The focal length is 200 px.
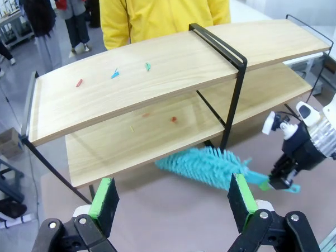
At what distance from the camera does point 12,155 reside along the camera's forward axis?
165.2cm

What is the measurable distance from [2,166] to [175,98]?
194.2 cm

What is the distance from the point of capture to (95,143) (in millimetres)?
499

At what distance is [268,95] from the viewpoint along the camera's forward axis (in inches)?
22.41

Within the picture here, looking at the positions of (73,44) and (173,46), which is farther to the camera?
(73,44)

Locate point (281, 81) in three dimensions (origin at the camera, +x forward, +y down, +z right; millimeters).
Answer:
(610, -154, 389)

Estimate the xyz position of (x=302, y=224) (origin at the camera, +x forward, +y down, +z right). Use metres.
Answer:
(0.076, 0.049, 0.067)

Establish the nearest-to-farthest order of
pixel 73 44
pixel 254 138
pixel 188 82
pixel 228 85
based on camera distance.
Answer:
pixel 188 82, pixel 228 85, pixel 254 138, pixel 73 44

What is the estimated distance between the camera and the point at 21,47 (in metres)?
3.27

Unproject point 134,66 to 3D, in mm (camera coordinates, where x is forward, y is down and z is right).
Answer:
(387, -119, -66)

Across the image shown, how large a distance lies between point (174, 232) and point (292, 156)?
1.164ft

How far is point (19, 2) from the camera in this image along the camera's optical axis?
141.1 cm

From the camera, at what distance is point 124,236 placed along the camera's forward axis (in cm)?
49.0

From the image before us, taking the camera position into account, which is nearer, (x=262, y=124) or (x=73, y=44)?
(x=262, y=124)

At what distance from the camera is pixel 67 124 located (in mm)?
301

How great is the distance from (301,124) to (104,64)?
1.360ft

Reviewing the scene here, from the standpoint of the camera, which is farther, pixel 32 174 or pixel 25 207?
pixel 32 174

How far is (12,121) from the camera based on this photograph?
6.366ft

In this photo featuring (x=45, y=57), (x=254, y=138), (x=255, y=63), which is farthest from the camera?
(x=45, y=57)

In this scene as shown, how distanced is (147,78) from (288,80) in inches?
20.83

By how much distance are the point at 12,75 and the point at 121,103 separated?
3.47 m

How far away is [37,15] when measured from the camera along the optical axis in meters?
1.61

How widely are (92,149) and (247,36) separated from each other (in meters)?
0.49
